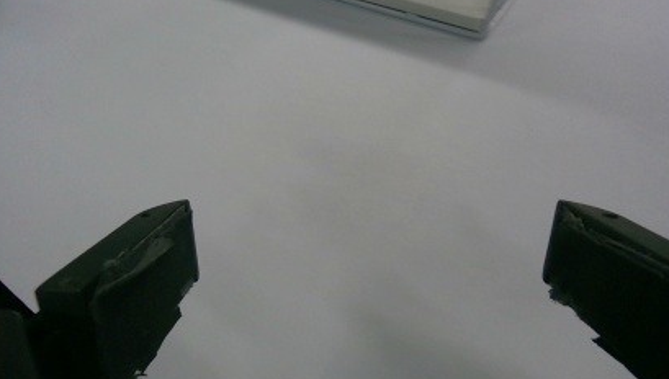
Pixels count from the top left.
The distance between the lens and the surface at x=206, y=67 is 26.5 cm.
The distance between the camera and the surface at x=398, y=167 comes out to 20.1 cm.
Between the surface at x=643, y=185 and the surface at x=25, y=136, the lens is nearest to the surface at x=643, y=185.
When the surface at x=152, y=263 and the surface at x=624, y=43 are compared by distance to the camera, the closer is the surface at x=152, y=263.
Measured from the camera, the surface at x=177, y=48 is 28.2 cm away.
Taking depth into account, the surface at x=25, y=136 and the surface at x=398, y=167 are 23.9 cm apart.
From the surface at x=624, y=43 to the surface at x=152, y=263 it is 32.9 cm.
